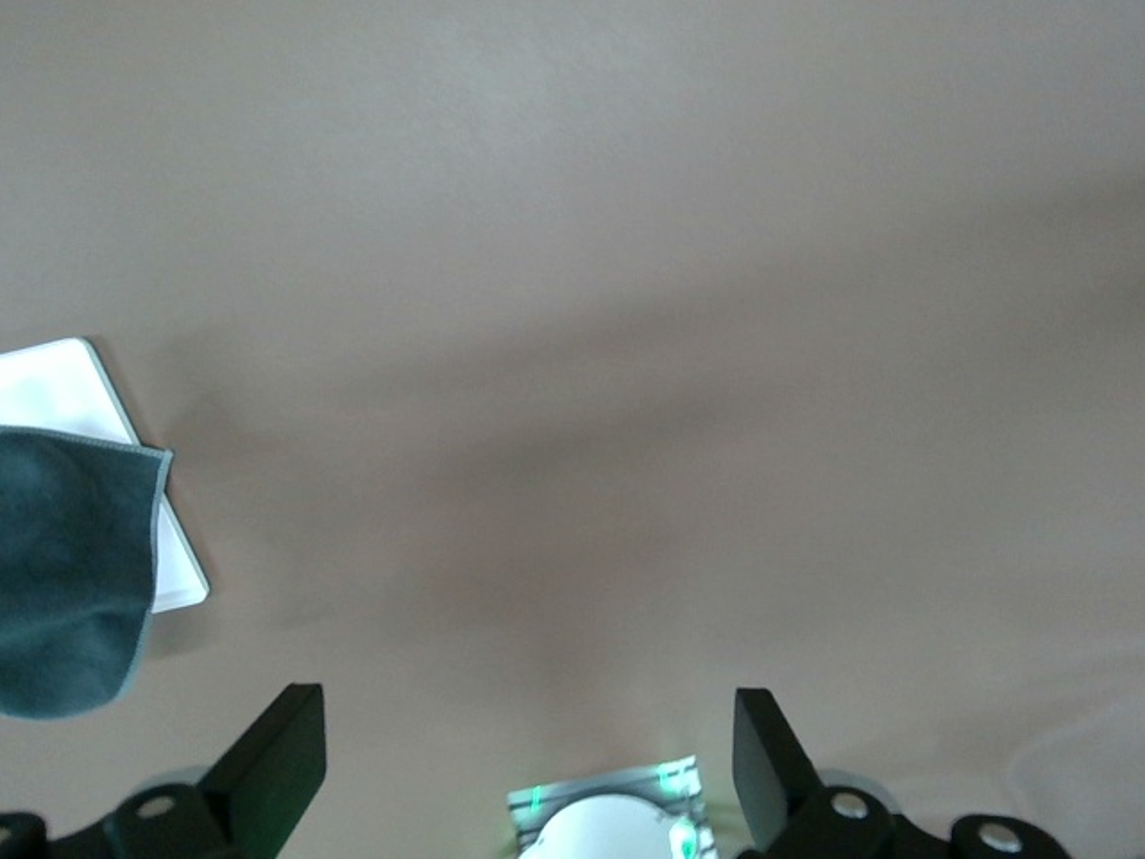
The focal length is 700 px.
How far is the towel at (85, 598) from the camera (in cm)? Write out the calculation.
Real size ≈ 20.7 cm
Opposite edges: (85, 437), (85, 711)
Size in pixels = 711 - 437 = 274 px
Depth = focal length · real size / size in pixels = 700 · 20.7 / 274 = 52.9 cm
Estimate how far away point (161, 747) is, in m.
0.669
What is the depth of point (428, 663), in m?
0.648
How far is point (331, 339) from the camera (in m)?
0.537
